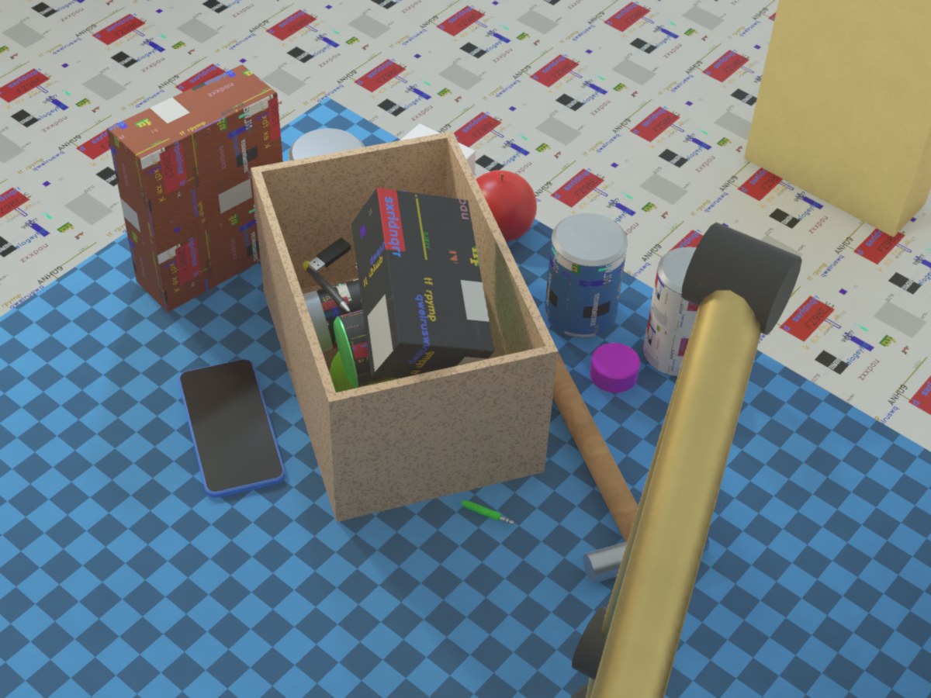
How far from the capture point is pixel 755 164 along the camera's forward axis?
2988 mm

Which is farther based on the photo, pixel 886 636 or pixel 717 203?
pixel 717 203

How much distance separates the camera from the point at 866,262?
110.78 inches

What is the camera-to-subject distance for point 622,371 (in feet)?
4.710

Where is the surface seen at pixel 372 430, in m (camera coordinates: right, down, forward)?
(-0.079, 0.069, 1.254)

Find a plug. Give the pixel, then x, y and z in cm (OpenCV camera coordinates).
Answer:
[486,512], at (1.9, 14.8, 134.0)

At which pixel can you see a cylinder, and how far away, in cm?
(614, 368), 143.9 cm

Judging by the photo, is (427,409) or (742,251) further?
(427,409)

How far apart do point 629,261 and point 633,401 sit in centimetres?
138.0

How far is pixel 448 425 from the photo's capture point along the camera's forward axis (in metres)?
1.282

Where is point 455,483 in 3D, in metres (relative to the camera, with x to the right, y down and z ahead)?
(-0.009, 0.123, 1.350)

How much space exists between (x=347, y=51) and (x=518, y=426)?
2041mm

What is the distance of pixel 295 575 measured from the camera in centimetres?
129.7

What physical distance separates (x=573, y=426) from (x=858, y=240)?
1.627m

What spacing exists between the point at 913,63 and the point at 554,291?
1.407m

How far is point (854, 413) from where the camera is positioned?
143.9 cm

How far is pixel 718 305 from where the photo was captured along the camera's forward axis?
2.914 ft

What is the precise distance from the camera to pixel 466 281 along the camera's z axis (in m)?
1.283

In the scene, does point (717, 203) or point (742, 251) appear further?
point (717, 203)
